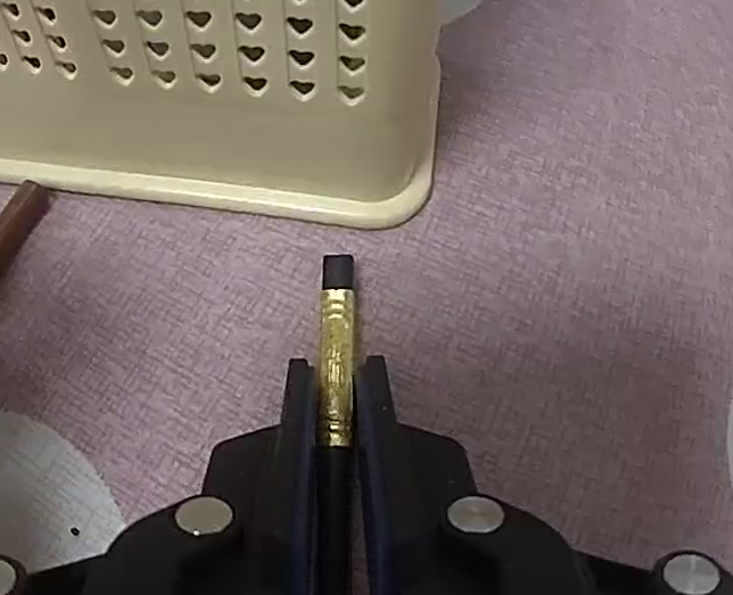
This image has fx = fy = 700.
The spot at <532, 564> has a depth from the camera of 76 mm.
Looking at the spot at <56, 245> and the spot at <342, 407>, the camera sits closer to the spot at <342, 407>.
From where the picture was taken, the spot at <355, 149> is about 135 mm away.
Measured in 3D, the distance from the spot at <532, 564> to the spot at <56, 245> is 124 mm.
